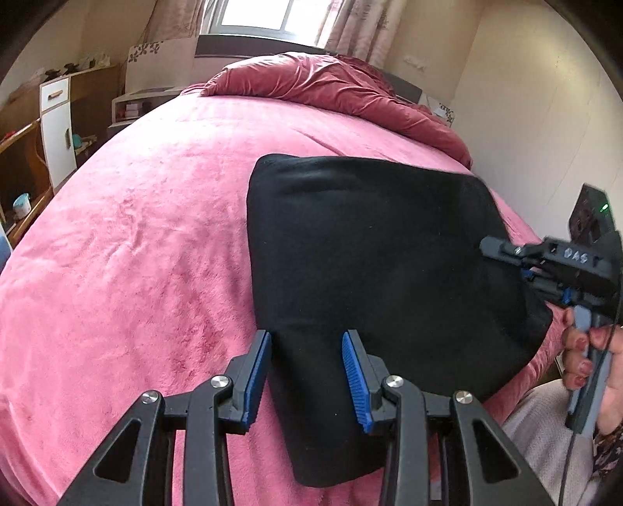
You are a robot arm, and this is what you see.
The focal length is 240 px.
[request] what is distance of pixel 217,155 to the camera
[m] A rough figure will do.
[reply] 0.35 metres
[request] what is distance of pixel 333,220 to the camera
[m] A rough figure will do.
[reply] 0.18 metres
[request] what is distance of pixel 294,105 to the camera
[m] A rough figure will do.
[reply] 0.87 metres
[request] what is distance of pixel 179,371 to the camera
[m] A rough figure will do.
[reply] 0.14 metres
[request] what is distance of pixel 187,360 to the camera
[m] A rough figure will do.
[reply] 0.15 metres
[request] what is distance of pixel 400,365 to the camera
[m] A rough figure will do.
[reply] 0.13 metres
